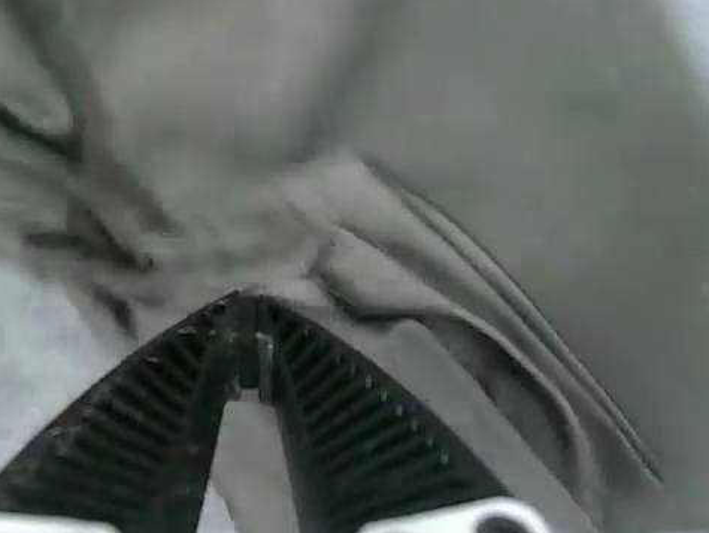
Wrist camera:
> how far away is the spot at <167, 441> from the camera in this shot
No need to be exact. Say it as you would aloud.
Four inches.
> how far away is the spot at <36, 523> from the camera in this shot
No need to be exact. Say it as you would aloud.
Three inches.
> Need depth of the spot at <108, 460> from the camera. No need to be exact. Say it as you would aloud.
Four inches.
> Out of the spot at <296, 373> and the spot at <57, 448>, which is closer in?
The spot at <57, 448>.
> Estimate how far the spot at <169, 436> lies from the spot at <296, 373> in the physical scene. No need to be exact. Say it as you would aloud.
One inch.
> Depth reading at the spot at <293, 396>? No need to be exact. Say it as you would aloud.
Four inches.
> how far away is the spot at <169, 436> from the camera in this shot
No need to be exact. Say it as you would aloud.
Four inches.
